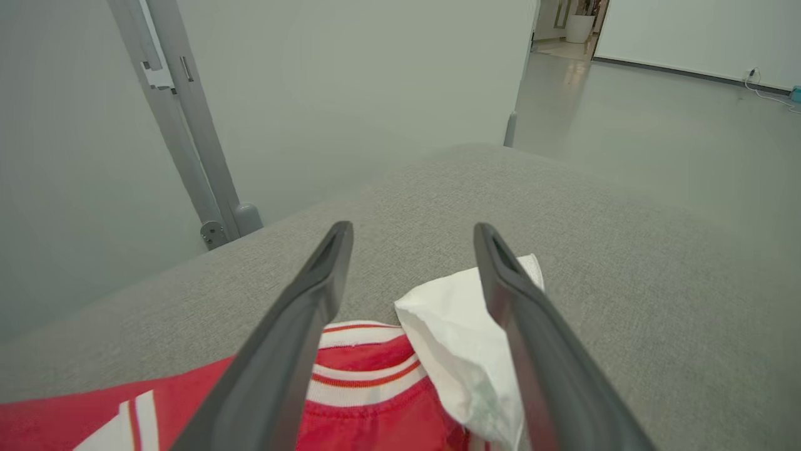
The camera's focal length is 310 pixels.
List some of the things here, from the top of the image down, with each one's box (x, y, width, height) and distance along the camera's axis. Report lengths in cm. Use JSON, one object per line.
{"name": "white partition panel", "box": [178, 0, 360, 224], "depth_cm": 59.5}
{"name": "red jersey", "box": [0, 321, 485, 130], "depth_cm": 16.8}

